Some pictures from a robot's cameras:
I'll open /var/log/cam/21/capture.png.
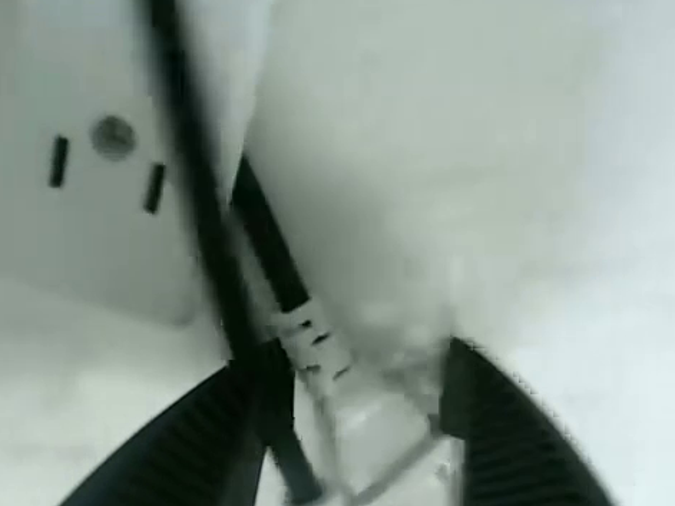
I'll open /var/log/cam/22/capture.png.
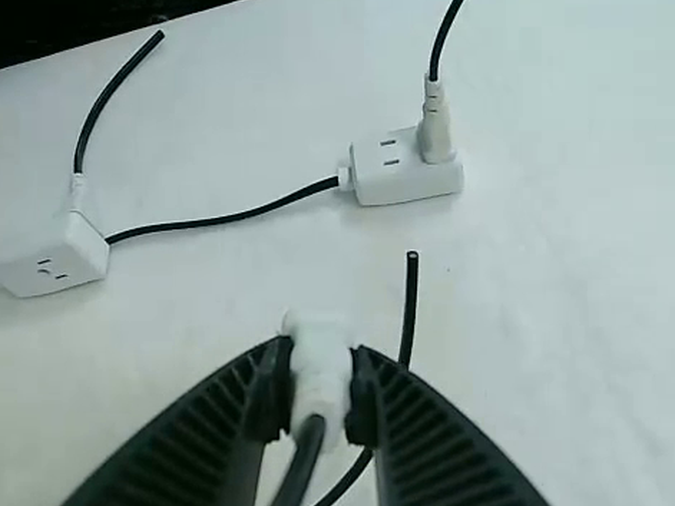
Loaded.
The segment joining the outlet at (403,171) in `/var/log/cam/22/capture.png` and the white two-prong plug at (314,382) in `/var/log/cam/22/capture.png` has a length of 17cm.
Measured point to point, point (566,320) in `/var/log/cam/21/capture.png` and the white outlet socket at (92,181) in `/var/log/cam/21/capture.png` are 9cm apart.
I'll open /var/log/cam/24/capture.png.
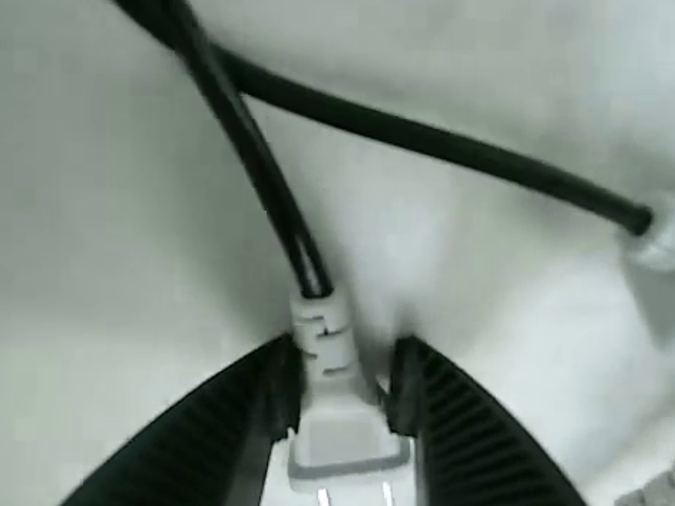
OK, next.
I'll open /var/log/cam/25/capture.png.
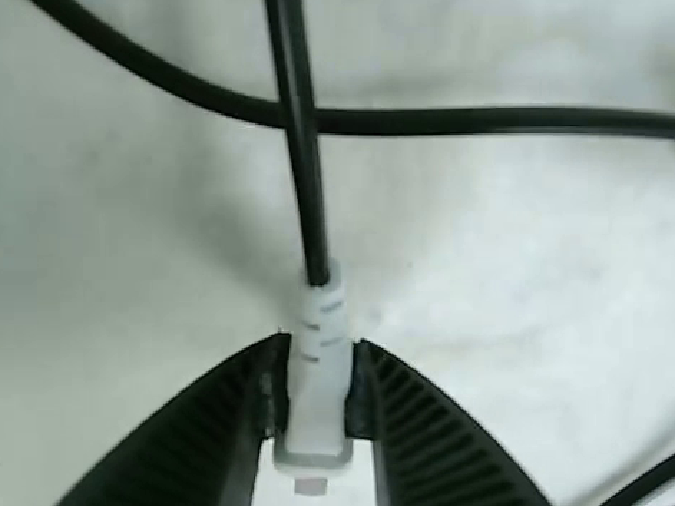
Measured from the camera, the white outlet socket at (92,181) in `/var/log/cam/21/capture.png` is 10cm away.
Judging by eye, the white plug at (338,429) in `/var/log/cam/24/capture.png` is 12cm from the camera.
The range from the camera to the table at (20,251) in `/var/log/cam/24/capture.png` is 12cm.
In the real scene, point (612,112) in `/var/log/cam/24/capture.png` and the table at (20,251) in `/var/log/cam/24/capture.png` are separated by 10cm, point to point.
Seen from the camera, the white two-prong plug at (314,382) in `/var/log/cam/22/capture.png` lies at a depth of 12cm.
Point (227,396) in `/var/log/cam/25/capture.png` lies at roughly 11cm from the camera.
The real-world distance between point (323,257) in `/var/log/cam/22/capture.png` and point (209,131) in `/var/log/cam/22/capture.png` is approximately 11cm.
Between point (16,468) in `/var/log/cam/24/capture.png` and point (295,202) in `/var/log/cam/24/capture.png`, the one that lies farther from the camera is point (16,468) in `/var/log/cam/24/capture.png`.
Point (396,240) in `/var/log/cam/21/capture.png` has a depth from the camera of 11cm.
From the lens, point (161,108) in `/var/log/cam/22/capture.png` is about 37cm away.
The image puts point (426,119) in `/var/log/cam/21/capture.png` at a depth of 11cm.
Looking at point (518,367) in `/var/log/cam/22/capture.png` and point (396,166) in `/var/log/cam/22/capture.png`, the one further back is point (396,166) in `/var/log/cam/22/capture.png`.
